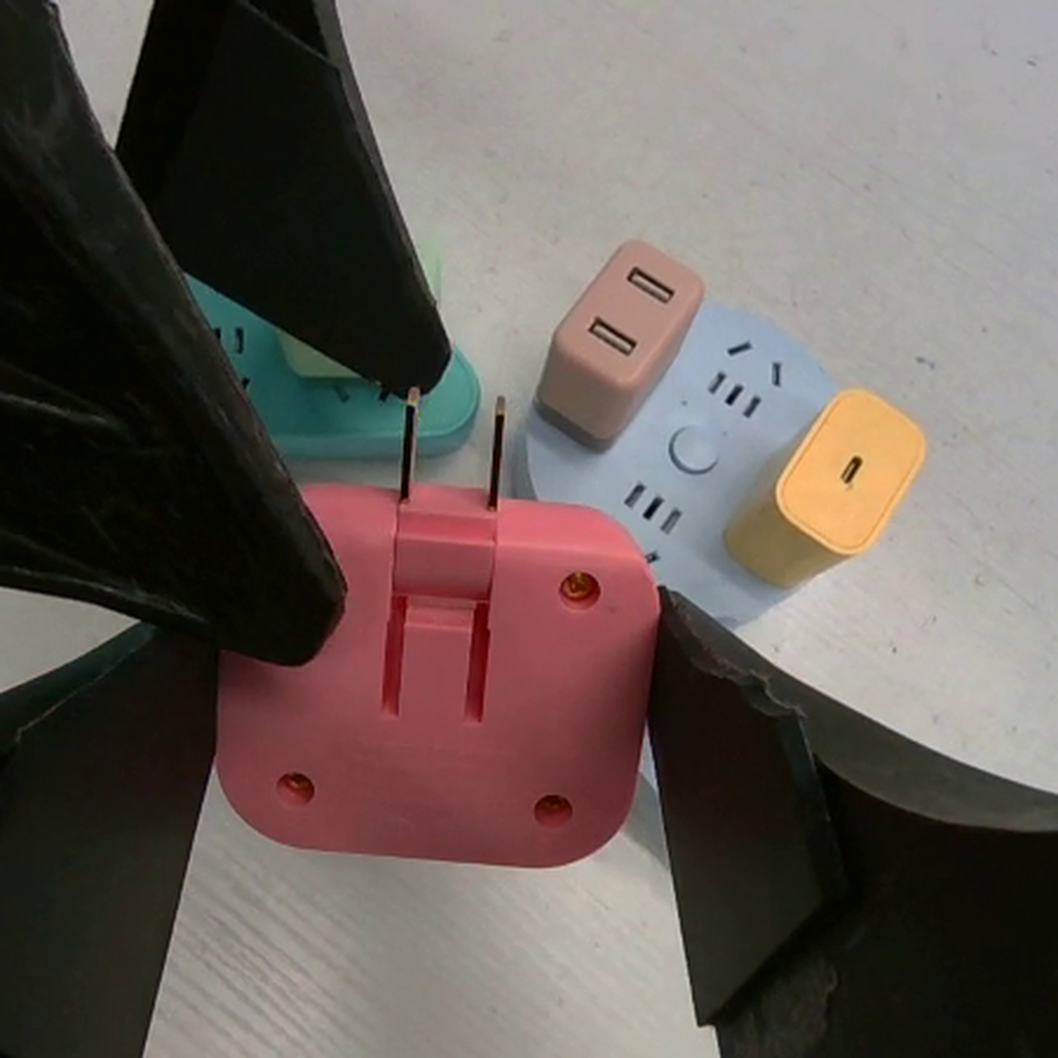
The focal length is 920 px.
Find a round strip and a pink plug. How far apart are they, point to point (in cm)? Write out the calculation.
Round strip: pixel (606, 470), depth ~ 26.5 cm
Pink plug: pixel (437, 660), depth ~ 13.3 cm
Offset in the image plane ~ 5.5 cm
Depth offset = 26.5 - 13.3 = 13.2 cm
Straight-line distance = sqrt(offset in the image plane**2 + depth offset**2) = sqrt(5.5**2 + 13.2**2) = 14.3 cm
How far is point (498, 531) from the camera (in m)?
0.13
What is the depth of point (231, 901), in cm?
25.2
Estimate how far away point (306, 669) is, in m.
0.13
